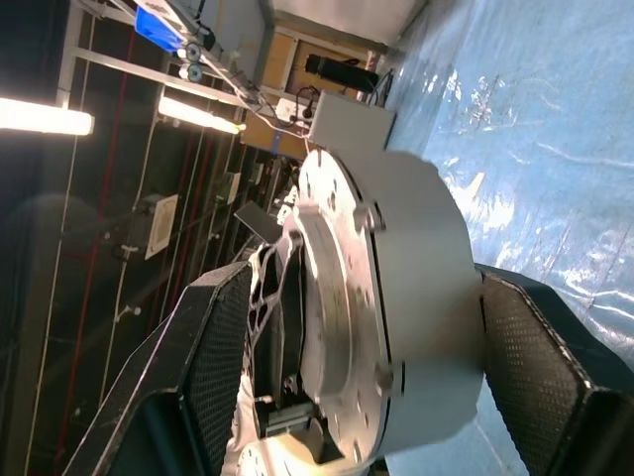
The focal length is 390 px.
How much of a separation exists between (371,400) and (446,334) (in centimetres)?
2.2

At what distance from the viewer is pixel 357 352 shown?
0.09 metres

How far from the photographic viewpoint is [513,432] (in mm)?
75

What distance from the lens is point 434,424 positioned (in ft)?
0.29

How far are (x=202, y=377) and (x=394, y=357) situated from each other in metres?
0.04

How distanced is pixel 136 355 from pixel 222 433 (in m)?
0.02

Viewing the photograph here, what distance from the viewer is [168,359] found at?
0.06 meters

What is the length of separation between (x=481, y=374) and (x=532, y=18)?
390mm

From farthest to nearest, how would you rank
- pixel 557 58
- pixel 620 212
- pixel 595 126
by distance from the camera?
1. pixel 557 58
2. pixel 595 126
3. pixel 620 212

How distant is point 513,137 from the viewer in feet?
1.04

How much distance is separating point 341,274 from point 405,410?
0.113 ft

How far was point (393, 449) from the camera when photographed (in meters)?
0.09

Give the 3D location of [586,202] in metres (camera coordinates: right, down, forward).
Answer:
(0.153, -0.020, 0.213)

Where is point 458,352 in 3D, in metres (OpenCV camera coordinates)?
(0.032, 0.025, 0.085)

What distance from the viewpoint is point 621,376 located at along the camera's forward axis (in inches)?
2.33

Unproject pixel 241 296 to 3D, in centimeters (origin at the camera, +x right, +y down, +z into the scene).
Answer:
(-1.7, 1.3, 9.2)

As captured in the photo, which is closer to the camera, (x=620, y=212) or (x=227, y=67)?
(x=620, y=212)

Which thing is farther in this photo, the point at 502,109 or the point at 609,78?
the point at 502,109

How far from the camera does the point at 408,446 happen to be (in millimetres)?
92

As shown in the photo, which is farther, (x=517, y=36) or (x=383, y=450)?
(x=517, y=36)

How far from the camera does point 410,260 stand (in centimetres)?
8.6

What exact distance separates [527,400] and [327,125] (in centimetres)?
88.5

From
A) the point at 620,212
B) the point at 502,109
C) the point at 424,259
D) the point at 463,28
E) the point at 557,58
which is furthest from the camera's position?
the point at 463,28
